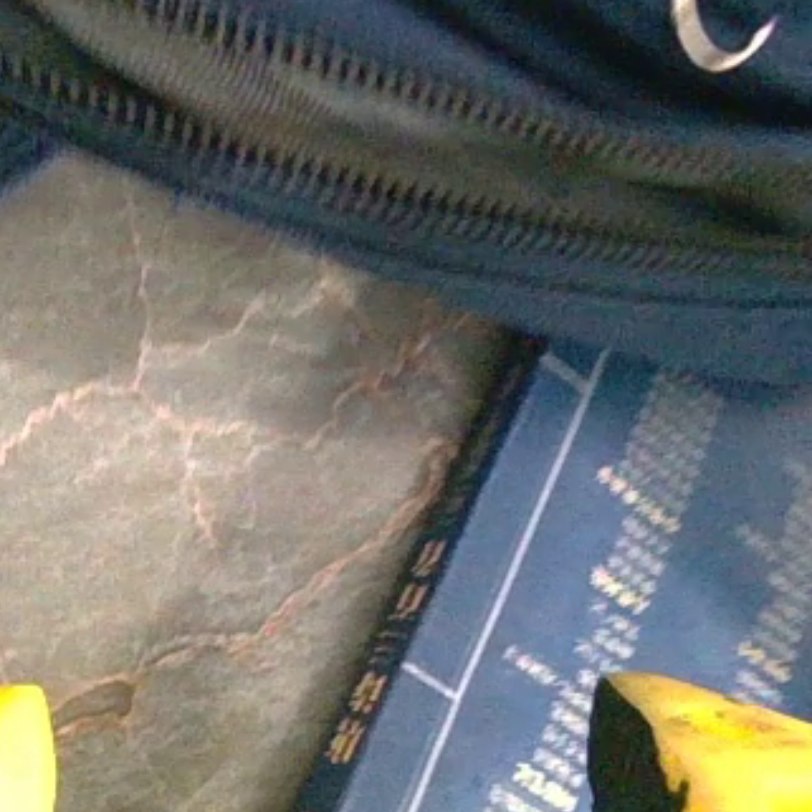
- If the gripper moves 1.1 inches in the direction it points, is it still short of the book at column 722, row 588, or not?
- Yes
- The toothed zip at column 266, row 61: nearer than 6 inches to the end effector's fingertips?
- Yes
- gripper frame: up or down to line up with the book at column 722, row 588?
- Down
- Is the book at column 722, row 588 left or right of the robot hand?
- Right
